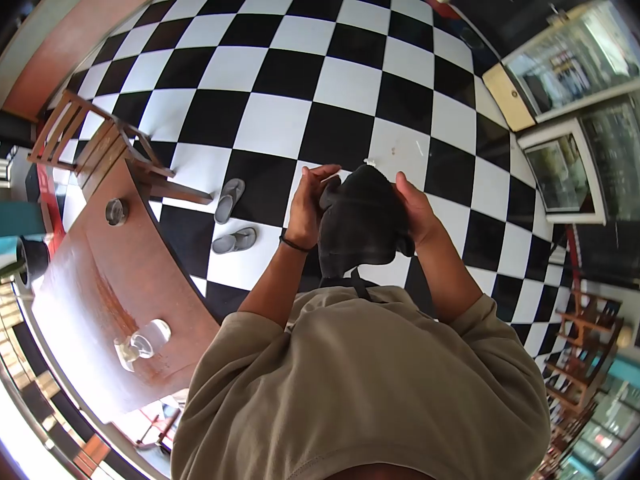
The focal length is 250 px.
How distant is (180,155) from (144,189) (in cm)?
87.1

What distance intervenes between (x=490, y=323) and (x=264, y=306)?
0.360 meters

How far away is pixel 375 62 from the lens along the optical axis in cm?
132.9

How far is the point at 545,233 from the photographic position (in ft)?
5.301

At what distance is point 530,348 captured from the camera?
1.639 meters

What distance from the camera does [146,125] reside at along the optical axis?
1.250 metres

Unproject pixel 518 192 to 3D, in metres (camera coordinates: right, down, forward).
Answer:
(1.645, -0.392, 1.529)

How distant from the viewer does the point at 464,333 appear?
0.987 ft

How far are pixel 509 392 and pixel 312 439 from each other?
7.73 inches

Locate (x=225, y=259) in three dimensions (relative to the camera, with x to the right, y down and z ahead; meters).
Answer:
(-0.541, 0.114, 1.343)

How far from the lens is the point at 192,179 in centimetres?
131.6

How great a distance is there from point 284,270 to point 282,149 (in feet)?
3.679

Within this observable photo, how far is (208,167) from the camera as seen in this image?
4.340 ft

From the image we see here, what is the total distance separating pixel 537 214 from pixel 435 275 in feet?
7.187

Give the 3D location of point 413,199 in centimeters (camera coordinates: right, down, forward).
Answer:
(12.1, -5.2, 30.2)

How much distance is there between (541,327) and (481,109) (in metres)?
2.221

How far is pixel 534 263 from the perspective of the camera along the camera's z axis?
5.302 feet

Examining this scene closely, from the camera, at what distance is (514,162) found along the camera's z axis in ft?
4.915
